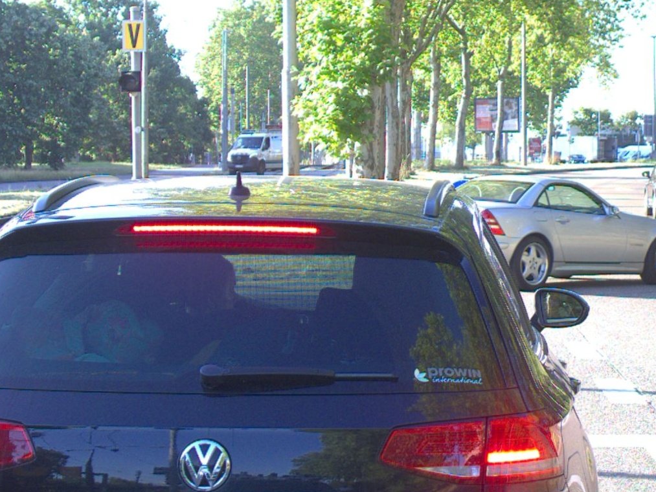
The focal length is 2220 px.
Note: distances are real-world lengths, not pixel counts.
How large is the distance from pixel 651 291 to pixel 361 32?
675 inches

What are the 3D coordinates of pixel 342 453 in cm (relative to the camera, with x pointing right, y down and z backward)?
(3, 44, -477)

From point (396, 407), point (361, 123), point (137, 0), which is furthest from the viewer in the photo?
point (361, 123)

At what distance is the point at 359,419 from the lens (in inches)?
187

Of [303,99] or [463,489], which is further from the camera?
[303,99]

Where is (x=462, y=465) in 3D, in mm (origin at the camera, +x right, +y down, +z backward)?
(290, 472, -4817)

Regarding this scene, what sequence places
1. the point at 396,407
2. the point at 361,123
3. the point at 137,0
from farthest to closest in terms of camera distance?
the point at 361,123 → the point at 137,0 → the point at 396,407

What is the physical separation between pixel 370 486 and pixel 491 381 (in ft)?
1.33

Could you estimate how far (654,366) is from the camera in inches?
634

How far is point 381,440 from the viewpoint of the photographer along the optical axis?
186 inches

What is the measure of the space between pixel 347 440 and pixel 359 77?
118 feet

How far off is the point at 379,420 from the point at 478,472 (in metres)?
0.25

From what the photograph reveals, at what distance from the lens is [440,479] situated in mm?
4726

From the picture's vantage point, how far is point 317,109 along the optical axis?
40.9 metres

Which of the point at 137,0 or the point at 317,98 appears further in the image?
the point at 317,98

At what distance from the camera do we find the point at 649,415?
13.1 meters

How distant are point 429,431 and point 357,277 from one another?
477 millimetres

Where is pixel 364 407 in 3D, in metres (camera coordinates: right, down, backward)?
(0.08, 0.34, -4.72)

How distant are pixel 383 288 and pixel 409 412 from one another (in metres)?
0.29

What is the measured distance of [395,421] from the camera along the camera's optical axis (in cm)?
481

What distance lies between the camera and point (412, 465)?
15.7ft

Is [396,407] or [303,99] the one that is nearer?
[396,407]

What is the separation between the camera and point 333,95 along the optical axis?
1624 inches
